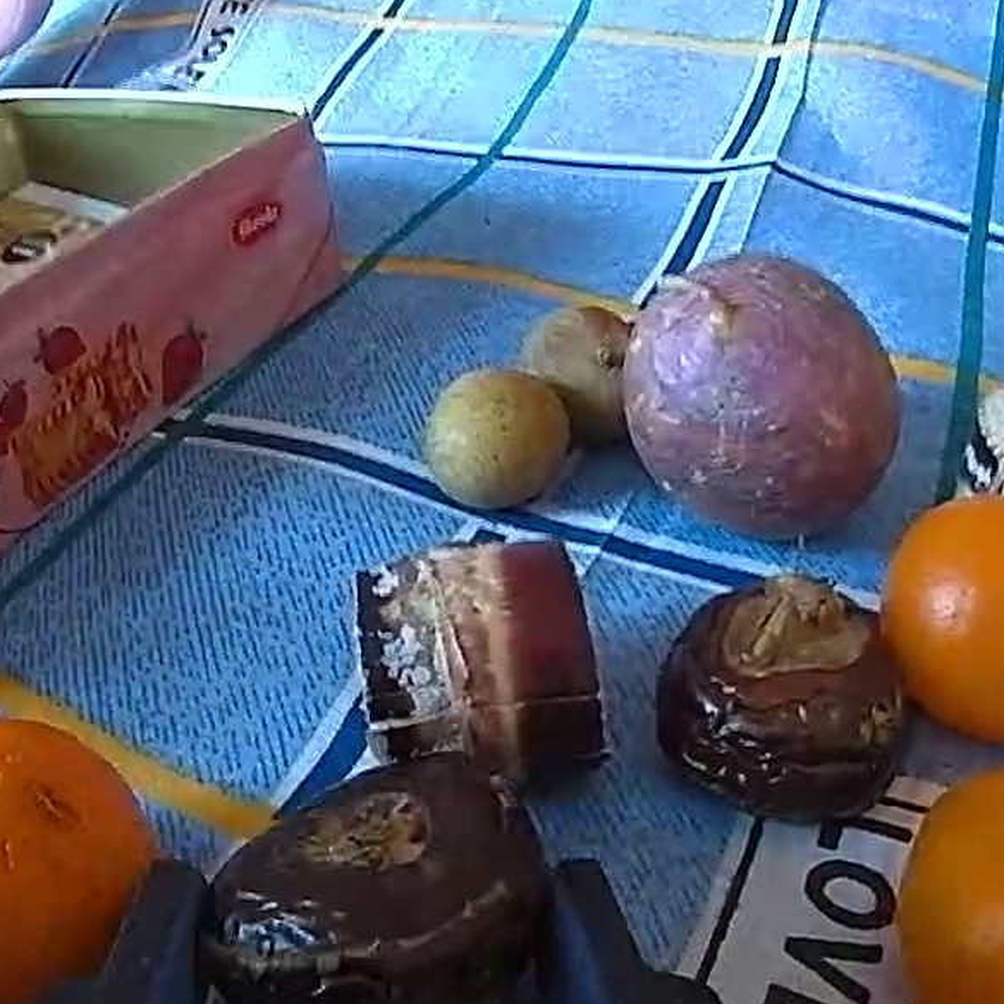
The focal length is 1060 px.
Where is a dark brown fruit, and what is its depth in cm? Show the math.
Location: (396, 901)
Edge pixels: (218, 990), (535, 832)
Apparent span = sqrt((535 - 218)^2 + (990 - 832)^2) = 354 px
Real span ≈ 3.8 cm
Depth = focal length * real span / apparent span = 1060 * 3.8 / 354 = 11.4 cm
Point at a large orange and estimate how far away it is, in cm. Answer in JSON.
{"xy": [997, 606], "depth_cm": 13.0}
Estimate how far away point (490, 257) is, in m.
0.27
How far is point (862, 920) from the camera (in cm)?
12.6
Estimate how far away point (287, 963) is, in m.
0.10
